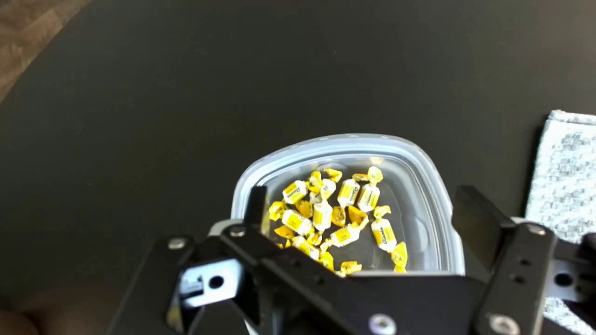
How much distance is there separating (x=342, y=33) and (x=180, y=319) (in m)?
0.310

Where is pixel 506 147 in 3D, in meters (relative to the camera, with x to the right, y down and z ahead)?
(0.177, -0.018, 0.292)

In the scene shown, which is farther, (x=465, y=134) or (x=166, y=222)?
(x=166, y=222)

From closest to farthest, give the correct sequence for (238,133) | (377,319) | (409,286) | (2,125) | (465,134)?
(377,319), (409,286), (465,134), (238,133), (2,125)

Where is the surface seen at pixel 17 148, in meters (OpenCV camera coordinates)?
(-0.318, -0.023, 0.386)

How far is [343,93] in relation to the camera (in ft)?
1.066

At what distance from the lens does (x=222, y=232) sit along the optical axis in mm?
116

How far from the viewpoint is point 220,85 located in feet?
1.148

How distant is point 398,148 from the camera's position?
267 mm

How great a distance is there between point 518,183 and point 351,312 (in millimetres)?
275

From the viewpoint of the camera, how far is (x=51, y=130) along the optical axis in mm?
381

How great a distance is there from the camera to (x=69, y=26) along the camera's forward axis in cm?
39.8

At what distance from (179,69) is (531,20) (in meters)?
0.340

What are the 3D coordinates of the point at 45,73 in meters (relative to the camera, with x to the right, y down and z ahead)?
(-0.293, -0.109, 0.394)

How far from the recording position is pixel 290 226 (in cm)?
29.3

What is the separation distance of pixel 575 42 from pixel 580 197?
0.135 m

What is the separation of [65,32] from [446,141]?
0.434m

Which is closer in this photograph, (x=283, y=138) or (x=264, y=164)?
(x=264, y=164)

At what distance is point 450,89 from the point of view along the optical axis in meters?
0.308

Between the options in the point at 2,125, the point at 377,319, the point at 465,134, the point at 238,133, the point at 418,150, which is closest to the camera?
the point at 377,319

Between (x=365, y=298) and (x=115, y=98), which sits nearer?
(x=365, y=298)

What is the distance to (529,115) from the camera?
0.293 meters
